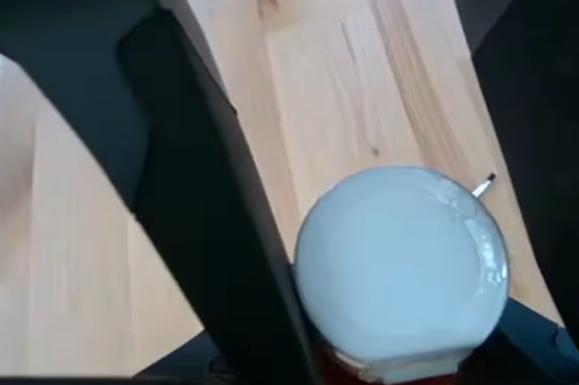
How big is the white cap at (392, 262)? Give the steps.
True span: about 2.7 cm
Edge pixels: (325, 195), (476, 346)
Apparent span = sqrt((476 - 325)^2 + (346 - 195)^2) = 214 px
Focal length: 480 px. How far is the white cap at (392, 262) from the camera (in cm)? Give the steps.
Depth = focal length * true span / apparent span = 480 * 2.7 / 214 = 6.1 cm
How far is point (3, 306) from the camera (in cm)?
39.3
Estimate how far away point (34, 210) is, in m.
0.42
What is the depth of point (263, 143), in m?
0.39
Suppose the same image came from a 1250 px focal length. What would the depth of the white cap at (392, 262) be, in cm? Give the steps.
Depth = focal length * true span / apparent span = 1250 * 2.7 / 214 = 15.8 cm
